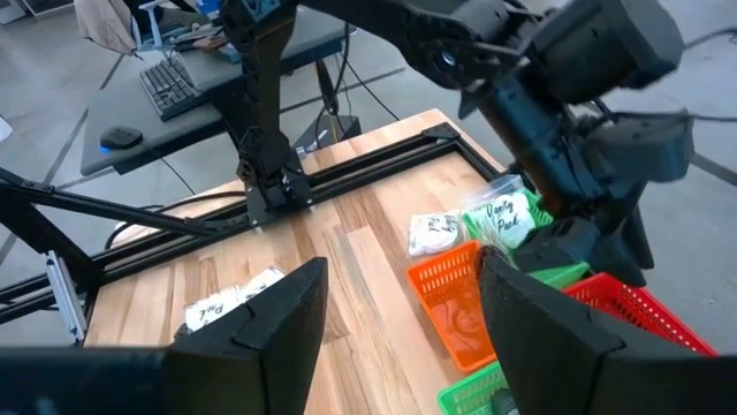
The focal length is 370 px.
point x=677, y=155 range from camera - 24.9 cm
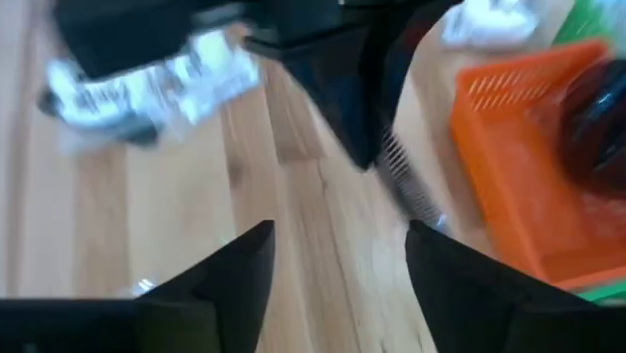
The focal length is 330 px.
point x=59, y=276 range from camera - 25.5 cm
